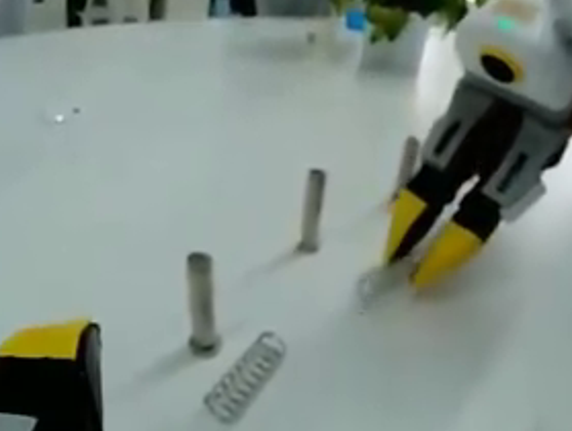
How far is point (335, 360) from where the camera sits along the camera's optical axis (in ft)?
0.72

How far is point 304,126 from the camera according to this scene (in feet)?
1.66

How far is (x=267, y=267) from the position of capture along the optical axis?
282mm

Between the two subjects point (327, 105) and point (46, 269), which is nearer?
point (46, 269)

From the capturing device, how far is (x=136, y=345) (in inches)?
8.43

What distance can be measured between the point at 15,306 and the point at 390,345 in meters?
0.22

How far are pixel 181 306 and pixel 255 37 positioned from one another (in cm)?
91.5

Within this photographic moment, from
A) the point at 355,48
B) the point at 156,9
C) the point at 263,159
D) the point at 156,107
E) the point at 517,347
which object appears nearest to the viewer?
the point at 517,347

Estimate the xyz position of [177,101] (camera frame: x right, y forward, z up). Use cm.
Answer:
(-14.6, 54.3, 14.3)

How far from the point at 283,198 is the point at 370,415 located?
0.680ft

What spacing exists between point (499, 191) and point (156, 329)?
206mm

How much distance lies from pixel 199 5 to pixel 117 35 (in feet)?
8.31

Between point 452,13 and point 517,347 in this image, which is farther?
point 452,13

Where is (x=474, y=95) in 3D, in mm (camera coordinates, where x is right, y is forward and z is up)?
(119, 248, 74)

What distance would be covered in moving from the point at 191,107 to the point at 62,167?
0.689 feet

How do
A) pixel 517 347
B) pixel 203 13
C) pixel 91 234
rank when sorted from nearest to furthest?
1. pixel 517 347
2. pixel 91 234
3. pixel 203 13

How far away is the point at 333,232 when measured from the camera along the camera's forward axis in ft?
1.05

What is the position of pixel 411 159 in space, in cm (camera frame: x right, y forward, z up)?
(10.3, 34.4, 4.5)

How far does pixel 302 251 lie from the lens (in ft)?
0.98

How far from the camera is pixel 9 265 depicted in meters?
0.24

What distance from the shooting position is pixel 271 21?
4.264 ft

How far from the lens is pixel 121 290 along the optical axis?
24.7 centimetres

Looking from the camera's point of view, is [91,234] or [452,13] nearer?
[91,234]
